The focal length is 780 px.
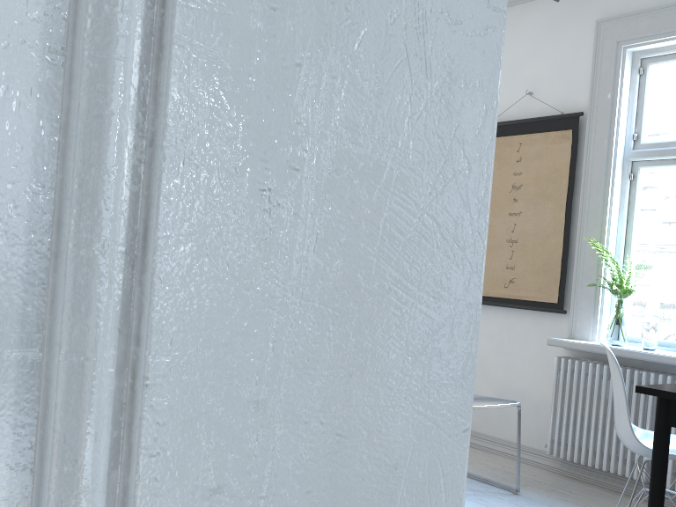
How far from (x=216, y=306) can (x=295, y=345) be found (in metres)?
0.03

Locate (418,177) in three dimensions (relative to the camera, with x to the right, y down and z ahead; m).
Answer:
(0.02, -0.02, 0.24)

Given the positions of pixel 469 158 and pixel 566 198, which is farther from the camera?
pixel 566 198

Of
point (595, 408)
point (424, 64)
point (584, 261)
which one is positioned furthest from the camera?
point (584, 261)

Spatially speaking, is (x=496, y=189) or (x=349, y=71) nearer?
(x=349, y=71)

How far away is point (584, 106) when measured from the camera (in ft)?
14.6

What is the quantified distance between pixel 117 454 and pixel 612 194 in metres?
4.37

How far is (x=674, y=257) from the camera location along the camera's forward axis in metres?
4.08

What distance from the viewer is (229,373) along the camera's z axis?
0.66 ft

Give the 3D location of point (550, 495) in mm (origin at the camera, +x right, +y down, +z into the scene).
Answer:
(1053, 1201, 3833)

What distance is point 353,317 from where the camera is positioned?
0.23 metres

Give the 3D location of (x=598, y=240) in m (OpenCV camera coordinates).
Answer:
(1.42, -0.07, 4.27)

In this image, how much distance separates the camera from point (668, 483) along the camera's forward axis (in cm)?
373

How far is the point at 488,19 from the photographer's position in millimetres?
259

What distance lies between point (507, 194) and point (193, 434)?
4.72 m

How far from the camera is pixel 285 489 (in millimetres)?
216

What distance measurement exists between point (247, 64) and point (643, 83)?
14.8 feet

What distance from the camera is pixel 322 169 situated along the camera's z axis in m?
0.22

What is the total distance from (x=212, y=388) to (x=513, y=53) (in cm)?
498

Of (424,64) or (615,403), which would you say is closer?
(424,64)

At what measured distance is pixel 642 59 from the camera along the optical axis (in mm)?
4299

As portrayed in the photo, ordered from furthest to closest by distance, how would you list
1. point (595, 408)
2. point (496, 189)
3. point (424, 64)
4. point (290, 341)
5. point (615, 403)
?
1. point (496, 189)
2. point (595, 408)
3. point (615, 403)
4. point (424, 64)
5. point (290, 341)
